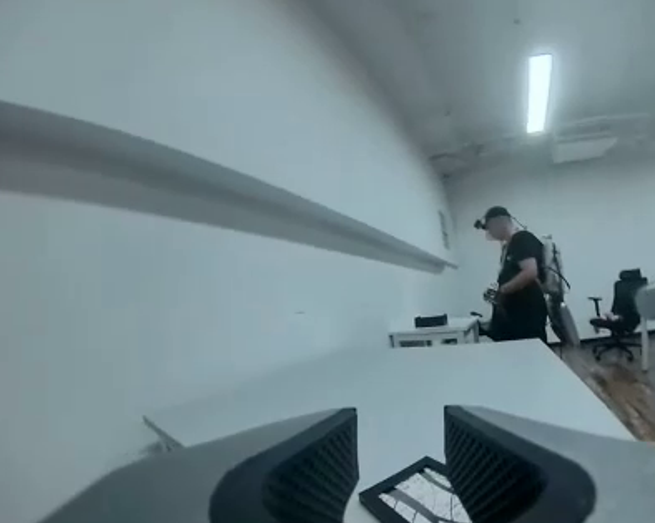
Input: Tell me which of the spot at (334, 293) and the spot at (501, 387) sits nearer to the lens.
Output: spot at (501, 387)
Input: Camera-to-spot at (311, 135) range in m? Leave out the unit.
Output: 1.209
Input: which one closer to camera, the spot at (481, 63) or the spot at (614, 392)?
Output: spot at (614, 392)
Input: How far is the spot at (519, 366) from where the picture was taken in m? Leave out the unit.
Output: 0.529
